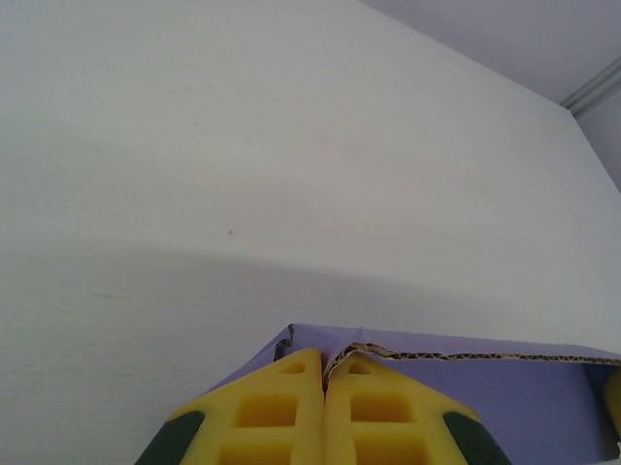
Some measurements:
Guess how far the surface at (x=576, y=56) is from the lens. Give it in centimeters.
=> 60.4 cm
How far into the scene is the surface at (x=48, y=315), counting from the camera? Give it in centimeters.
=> 16.5 cm
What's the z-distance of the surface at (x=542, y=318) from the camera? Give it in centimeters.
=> 32.9 cm
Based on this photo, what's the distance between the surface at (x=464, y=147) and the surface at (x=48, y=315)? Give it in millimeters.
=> 398 mm
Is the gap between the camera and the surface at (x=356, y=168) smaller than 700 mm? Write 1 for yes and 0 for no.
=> 1
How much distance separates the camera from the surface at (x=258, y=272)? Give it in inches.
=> 8.8 in
